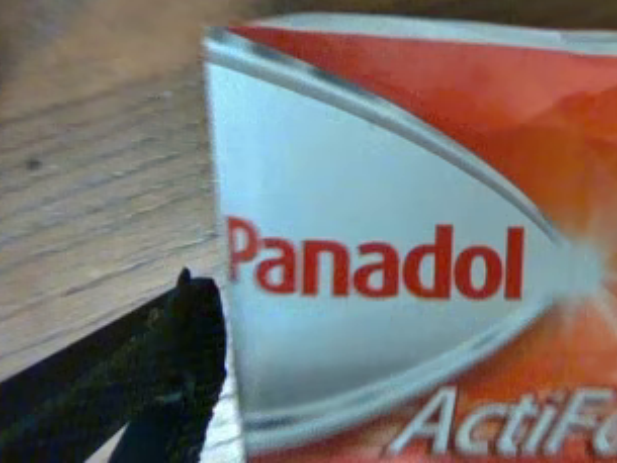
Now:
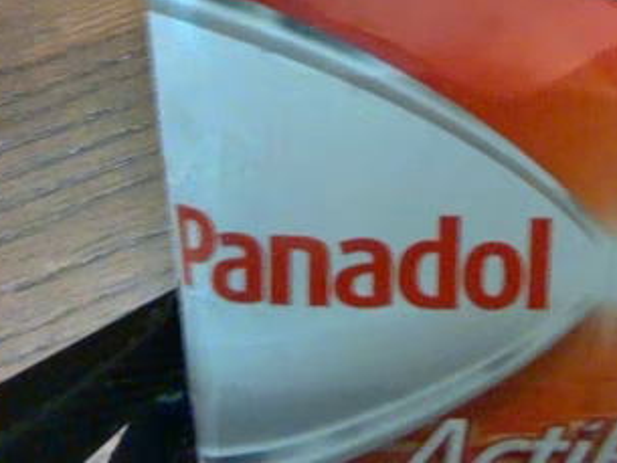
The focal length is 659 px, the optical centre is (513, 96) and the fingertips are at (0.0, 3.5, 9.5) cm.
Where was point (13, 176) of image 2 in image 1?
[66, 195]
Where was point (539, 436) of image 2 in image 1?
[515, 401]
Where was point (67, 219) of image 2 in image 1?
[112, 232]
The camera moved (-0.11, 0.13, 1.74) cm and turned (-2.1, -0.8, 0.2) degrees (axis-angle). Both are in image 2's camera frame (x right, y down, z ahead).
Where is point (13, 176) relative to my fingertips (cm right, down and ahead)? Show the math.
Match in image 1: (66, 195)
Lens distortion: small
Corrected for the turn = (66, 195) rotated by (2.1, 0.8, -0.2) degrees = (82, 171)
Disparity in x = 82 - 13 = 69 px
Pixels from centre = 82 - 513 = -431 px
Depth = (focal length · move right - pixels from centre · move ahead) / disparity = (659 · (-0.11) - (-431) · 1.74) / 69 = (-72.49 - (-749.94)) / 69 = 677.45 / 69 = 9.8 cm
Right of the camera = (x - centre x) · depth / focal length = (13 - 513) · 9.8 / 659 = -7.4 cm
Down from the camera = (y - centre y) · depth / focal length = (176 - 96) · 9.8 / 659 = 1.2 cm
Offset = (right, down, depth) - fingertips = (-7.4, 1.2, 9.8) - (0.0, 3.5, 9.5) = (-7.4, -2.3, 0.3) cm
Between the fingers? no
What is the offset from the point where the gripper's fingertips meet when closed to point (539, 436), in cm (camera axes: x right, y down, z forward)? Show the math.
Match in image 1: (515, 401)
Lens distortion: small
Corrected for the turn = (515, 401) rotated by (2.1, 0.8, -0.2) degrees = (525, 372)
Disparity in y = 372 - 436 = -64 px
Pixels from centre = 372 - 96 = 276 px
Depth = (focal length · move down - pixels from centre · move ahead) / disparity = (659 · 0.13 - 276 · 1.74) / (-64) = (85.67 - 480.24) / (-64) = -394.57 / (-64) = 6.2 cm
Right of the camera = (x - centre x) · depth / focal length = (539 - 513) · 6.2 / 659 = 0.2 cm
Down from the camera = (y - centre y) · depth / focal length = (436 - 96) · 6.2 / 659 = 3.2 cm
Offset = (right, down, depth) - fingertips = (0.2, 3.2, 6.2) - (0.0, 3.5, 9.5) = (0.2, -0.3, -3.3) cm
Between the fingers? maybe
